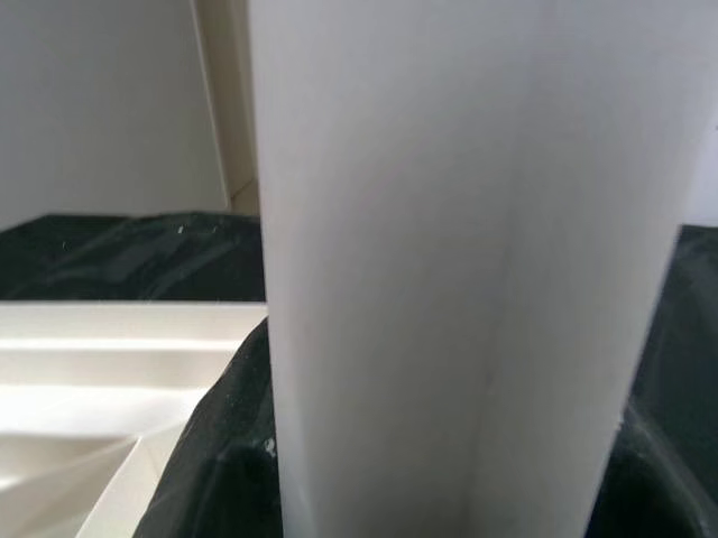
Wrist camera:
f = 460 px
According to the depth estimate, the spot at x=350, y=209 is 5.0 centimeters from the camera.
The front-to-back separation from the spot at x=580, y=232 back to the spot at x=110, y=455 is 16.6 centimeters.
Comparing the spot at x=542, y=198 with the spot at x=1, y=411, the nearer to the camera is the spot at x=542, y=198.
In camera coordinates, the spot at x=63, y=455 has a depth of 21.7 centimeters.
